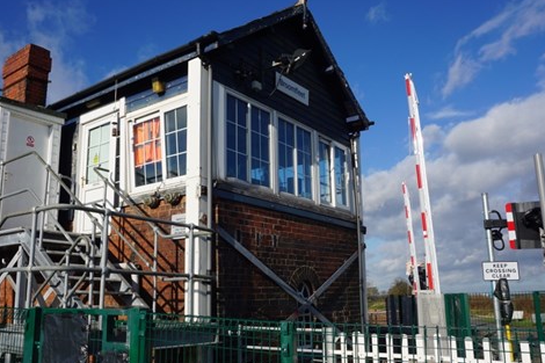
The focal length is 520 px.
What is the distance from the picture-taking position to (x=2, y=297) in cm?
1017

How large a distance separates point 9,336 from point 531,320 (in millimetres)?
13795

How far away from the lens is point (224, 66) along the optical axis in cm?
879

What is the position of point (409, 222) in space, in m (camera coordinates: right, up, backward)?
(4.19, -1.25, -16.10)

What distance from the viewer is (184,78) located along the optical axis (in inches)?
335

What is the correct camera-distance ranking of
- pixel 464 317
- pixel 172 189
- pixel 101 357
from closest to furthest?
pixel 101 357 → pixel 172 189 → pixel 464 317

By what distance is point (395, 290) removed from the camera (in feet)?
131

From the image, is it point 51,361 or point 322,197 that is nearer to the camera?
point 51,361

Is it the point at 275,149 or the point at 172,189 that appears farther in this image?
the point at 275,149

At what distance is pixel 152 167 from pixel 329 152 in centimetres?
446

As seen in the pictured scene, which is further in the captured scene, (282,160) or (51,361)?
(282,160)

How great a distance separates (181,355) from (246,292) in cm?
144

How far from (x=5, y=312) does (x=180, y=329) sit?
83.4 inches

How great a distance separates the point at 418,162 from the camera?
1049cm

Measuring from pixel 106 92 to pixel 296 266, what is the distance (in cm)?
478

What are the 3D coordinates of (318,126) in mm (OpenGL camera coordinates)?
(984, 1179, -11346)

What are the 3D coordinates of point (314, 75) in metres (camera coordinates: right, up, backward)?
(0.93, 2.34, -11.66)

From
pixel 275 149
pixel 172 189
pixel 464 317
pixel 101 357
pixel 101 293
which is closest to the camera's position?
pixel 101 357

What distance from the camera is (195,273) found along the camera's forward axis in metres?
7.50

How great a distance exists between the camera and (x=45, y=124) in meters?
9.86

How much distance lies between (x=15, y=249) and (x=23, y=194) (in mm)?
1163

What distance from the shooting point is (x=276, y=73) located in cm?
1016

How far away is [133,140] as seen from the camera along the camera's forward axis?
9122 millimetres
